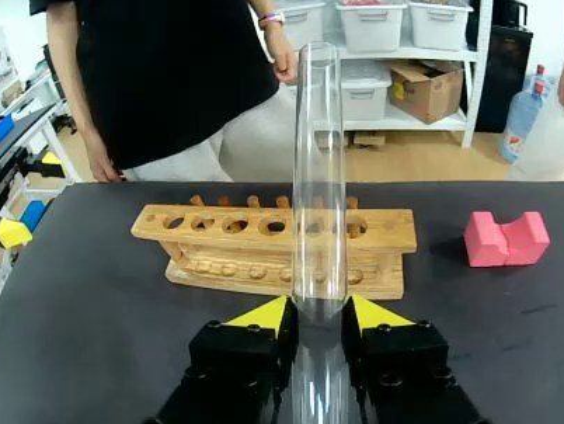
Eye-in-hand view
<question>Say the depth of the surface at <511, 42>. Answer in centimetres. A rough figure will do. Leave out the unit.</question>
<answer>102</answer>
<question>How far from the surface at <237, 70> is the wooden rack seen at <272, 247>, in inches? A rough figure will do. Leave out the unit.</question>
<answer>15</answer>
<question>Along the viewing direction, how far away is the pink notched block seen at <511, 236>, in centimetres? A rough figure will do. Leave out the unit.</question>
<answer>23</answer>
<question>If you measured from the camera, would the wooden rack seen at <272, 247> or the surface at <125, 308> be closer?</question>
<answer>wooden rack seen at <272, 247></answer>
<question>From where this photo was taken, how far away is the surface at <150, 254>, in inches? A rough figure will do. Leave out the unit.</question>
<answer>13</answer>
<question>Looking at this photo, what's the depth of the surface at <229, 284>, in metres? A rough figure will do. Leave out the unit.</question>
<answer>0.28</answer>
